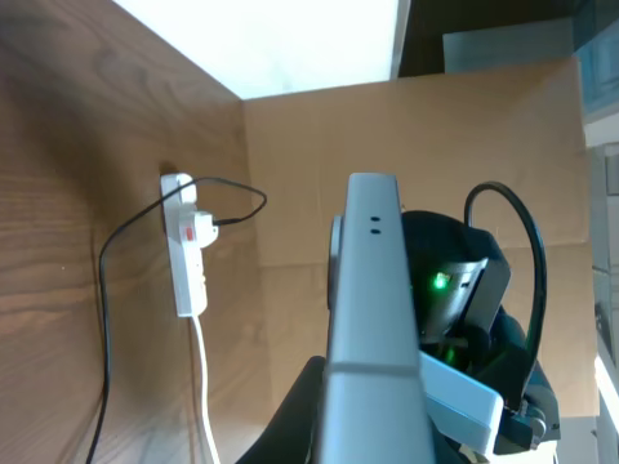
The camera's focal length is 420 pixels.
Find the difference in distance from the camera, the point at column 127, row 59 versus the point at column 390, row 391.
Approx. 490 millimeters.
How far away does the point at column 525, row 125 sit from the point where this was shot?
Approx. 895 millimeters.
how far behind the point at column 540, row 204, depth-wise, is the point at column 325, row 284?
Approx. 148 millimeters.
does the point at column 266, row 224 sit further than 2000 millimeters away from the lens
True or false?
False.
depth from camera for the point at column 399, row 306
Approx. 84 millimeters.
